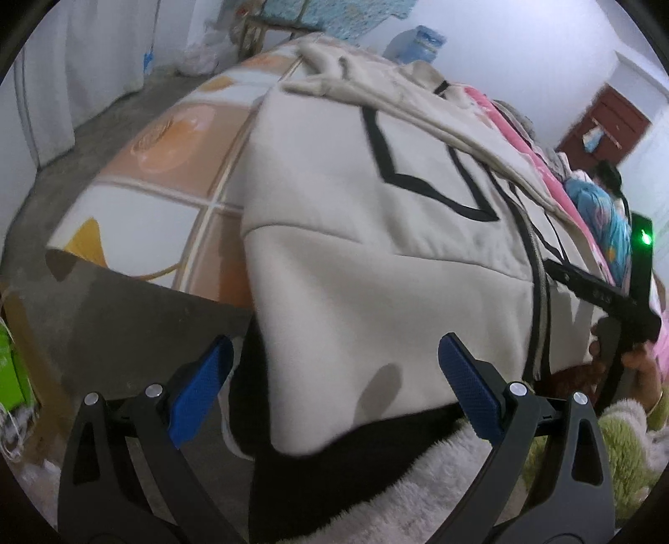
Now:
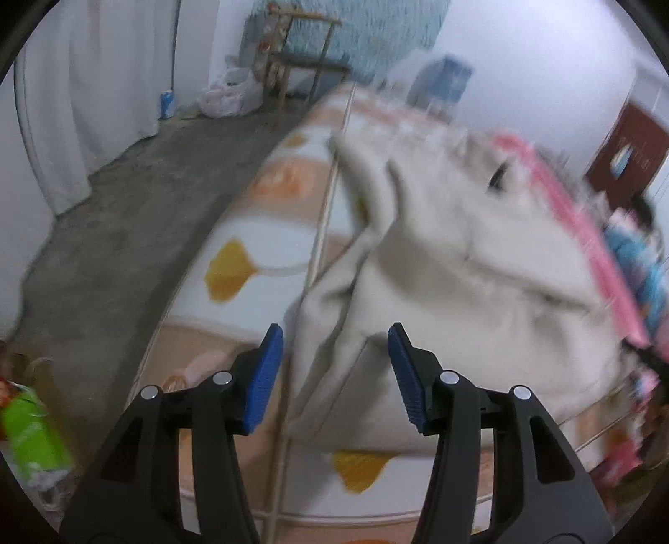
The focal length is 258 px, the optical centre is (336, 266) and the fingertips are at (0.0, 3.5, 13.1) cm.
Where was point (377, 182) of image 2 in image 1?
[329, 62]
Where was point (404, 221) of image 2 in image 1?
[347, 75]
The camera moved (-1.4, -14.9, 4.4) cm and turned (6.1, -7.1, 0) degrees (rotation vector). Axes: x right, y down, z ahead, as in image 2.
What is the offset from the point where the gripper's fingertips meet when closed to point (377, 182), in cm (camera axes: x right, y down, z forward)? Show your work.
In image 1: (329, 62)
Lens distortion: too large to triangulate
Estimated depth ≈ 22.4 cm
Right of the camera ≈ 3.8 cm
Down from the camera ≈ -7.7 cm
Offset = (right, down, depth) − fingertips = (3.8, -7.7, 22.4) − (0.0, 3.5, 13.1) = (3.8, -11.2, 9.3) cm
Between the fingers? no
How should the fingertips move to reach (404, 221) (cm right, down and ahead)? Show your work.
In image 1: (347, 75)
Lens distortion: too large to triangulate
Estimated depth ≈ 20.0 cm
Right of the camera ≈ 5.5 cm
Down from the camera ≈ -3.6 cm
Offset = (right, down, depth) − fingertips = (5.5, -3.6, 20.0) − (0.0, 3.5, 13.1) = (5.5, -7.1, 6.9) cm
Between the fingers? no
